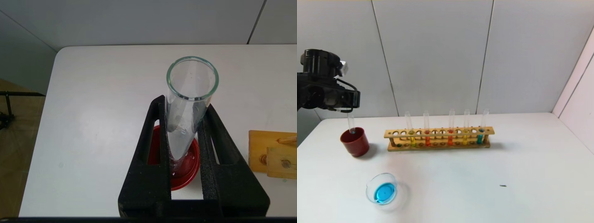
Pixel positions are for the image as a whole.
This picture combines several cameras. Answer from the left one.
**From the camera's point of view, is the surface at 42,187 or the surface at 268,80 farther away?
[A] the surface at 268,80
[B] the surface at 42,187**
B

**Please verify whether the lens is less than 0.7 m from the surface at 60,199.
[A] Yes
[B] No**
A

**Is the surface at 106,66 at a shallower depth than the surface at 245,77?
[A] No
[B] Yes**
A

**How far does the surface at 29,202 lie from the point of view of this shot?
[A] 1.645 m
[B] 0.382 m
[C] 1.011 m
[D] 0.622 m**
B

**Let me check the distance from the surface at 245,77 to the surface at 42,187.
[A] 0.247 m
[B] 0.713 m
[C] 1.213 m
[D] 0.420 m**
D

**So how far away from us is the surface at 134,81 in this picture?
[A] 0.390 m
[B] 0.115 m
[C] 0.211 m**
A

